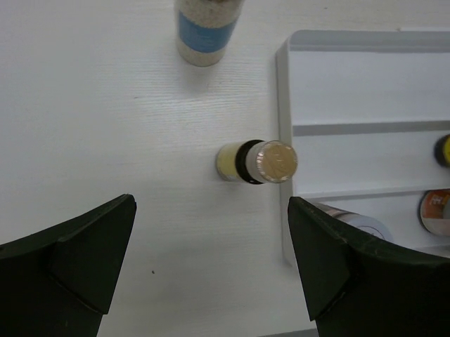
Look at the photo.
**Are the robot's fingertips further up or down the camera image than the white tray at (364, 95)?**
down

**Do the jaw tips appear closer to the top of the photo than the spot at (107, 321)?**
yes

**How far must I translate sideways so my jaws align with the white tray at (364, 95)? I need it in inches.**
7.2 inches to the right

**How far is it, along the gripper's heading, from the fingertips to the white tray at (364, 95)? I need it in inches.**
8.2 inches

